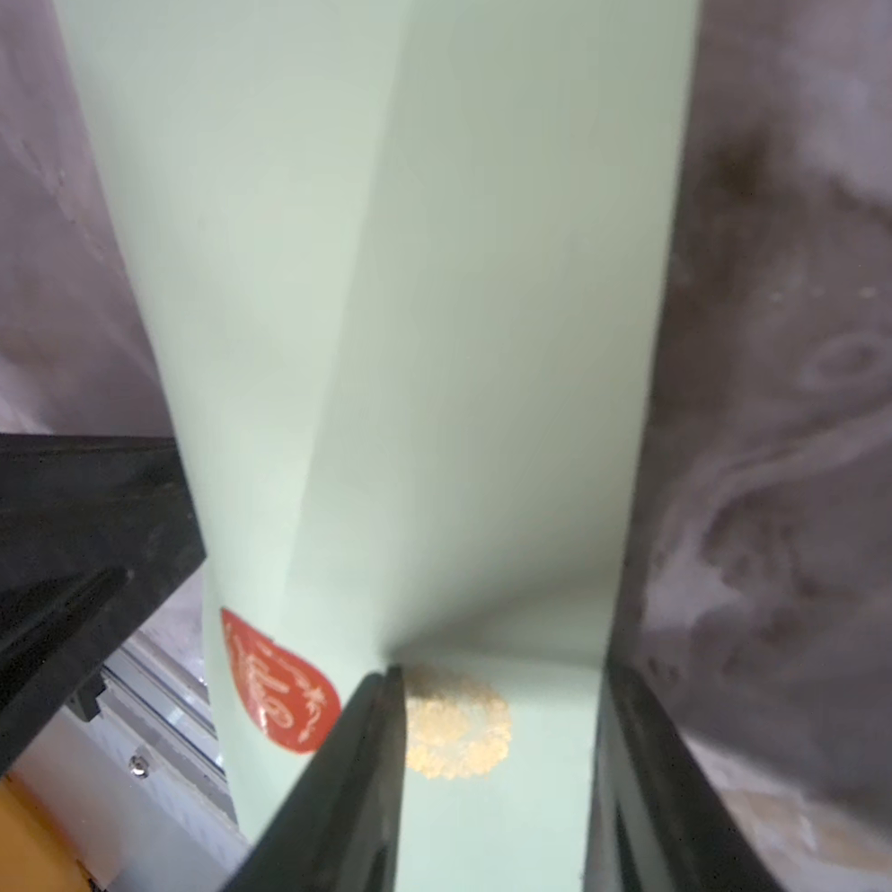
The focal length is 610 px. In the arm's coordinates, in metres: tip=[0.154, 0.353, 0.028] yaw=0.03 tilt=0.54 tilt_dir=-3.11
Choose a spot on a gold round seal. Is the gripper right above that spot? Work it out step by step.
Gold round seal: at (457, 722)
Going straight down, the gripper lands at: (508, 696)
Gap right in the picture ≈ -0.008 m
Gap up in the picture ≈ -0.009 m
Picture right, in the arm's axes = (cos(yaw), sin(yaw)) = (cos(0.03), sin(0.03)) = (1.000, 0.030)
Picture up, in the arm's axes = (-sin(yaw), cos(yaw)) = (-0.030, 1.000)
Move = gap right * picture right + gap up * picture up = -0.008 * (1.000, 0.030) + (-0.009) * (-0.030, 1.000) = (-0.008, -0.009) m
Goal = tip + move = (0.154, 0.353) + (-0.008, -0.009) = (0.146, 0.344) m
Distance to move = sqrt((-0.008)^2 + (-0.009)^2) = 0.012 m
Lined up (within 0.02 m)? 0.012 < 0.02, so yes
